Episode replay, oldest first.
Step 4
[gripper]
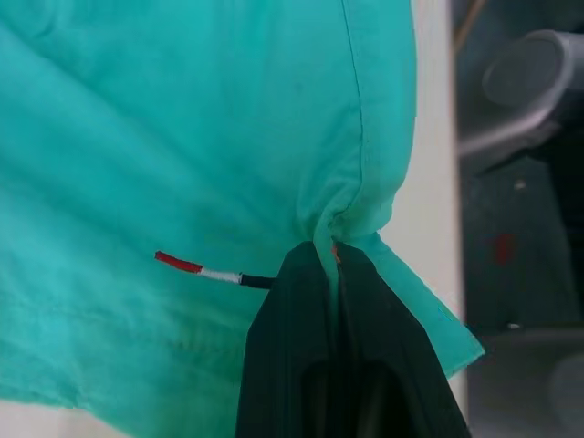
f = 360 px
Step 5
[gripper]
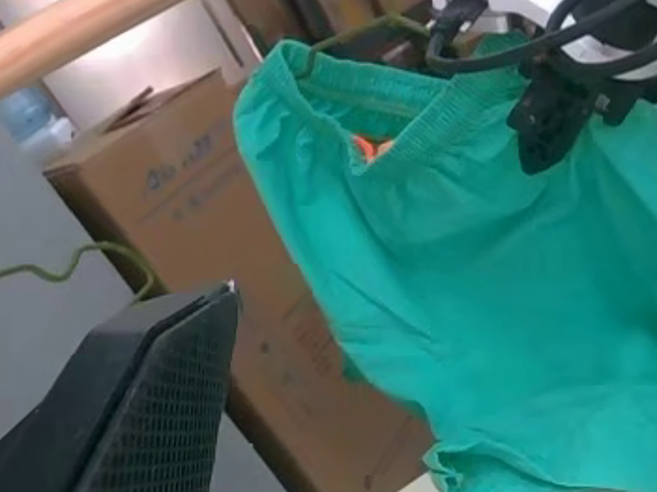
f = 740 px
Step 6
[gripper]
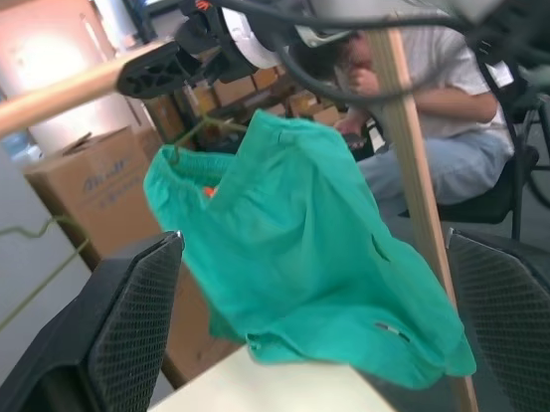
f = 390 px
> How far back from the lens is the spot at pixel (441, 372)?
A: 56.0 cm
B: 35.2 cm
B: 35.2 cm
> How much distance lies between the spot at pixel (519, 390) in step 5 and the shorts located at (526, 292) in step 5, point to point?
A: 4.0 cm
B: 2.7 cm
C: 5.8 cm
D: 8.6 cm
C: 5.8 cm
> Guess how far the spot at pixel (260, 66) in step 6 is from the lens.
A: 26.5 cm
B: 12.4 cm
A: 26.5 cm
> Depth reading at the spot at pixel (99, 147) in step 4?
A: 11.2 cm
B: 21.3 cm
A: 11.2 cm
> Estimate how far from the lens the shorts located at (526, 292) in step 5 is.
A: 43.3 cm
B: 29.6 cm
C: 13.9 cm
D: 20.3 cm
A: 43.3 cm
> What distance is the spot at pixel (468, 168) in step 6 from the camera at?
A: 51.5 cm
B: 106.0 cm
B: 106.0 cm
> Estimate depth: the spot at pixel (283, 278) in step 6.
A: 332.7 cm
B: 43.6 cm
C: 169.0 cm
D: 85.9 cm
B: 43.6 cm
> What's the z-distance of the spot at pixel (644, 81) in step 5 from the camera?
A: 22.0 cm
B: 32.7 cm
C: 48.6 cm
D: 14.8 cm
B: 32.7 cm
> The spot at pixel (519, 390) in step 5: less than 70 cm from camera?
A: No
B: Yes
B: Yes
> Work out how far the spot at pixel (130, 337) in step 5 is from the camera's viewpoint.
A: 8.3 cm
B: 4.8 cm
A: 8.3 cm
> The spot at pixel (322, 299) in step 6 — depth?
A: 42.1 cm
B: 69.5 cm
A: 42.1 cm
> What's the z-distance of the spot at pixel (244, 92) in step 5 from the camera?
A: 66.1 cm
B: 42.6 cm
B: 42.6 cm
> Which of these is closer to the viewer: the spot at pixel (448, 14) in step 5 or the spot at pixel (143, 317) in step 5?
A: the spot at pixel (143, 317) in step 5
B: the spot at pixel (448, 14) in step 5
A: the spot at pixel (143, 317) in step 5
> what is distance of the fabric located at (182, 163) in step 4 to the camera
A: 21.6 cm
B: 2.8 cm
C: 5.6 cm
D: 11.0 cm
D: 11.0 cm
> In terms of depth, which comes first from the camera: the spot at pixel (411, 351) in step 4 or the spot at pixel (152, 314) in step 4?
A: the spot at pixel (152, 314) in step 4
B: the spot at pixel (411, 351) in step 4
B: the spot at pixel (411, 351) in step 4
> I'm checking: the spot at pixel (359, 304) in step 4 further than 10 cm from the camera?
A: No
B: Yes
A: No
